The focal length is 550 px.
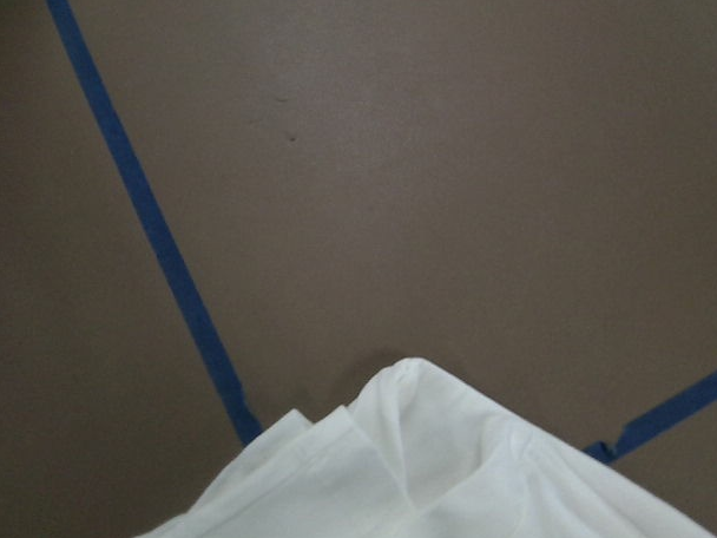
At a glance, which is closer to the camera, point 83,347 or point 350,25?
point 83,347

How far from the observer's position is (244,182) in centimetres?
25.4

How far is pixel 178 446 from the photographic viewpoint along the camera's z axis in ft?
0.727

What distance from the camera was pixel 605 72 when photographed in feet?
0.905

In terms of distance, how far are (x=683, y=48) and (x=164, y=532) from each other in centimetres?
33.1

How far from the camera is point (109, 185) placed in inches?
9.94

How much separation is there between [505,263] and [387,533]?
123mm

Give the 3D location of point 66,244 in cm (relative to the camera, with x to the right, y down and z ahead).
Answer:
(-13.1, -1.1, 24.4)

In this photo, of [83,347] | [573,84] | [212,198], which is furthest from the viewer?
[573,84]

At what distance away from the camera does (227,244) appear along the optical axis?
0.246m

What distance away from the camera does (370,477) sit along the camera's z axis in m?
0.215

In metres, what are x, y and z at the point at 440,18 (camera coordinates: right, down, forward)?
(0.042, -0.130, 0.283)

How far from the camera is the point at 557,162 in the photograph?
261 millimetres

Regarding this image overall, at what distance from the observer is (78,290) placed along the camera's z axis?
0.238m

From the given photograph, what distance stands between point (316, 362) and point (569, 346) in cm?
10.9

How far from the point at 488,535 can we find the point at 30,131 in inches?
10.64

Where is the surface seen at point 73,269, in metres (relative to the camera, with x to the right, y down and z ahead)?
(-0.126, 0.000, 0.241)

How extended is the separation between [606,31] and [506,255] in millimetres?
137

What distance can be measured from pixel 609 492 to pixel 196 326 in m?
0.181

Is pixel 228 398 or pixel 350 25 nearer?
pixel 228 398

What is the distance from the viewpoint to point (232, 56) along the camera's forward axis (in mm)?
273

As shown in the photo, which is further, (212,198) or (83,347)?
(212,198)

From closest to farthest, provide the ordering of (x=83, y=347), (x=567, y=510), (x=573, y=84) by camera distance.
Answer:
(x=567, y=510)
(x=83, y=347)
(x=573, y=84)
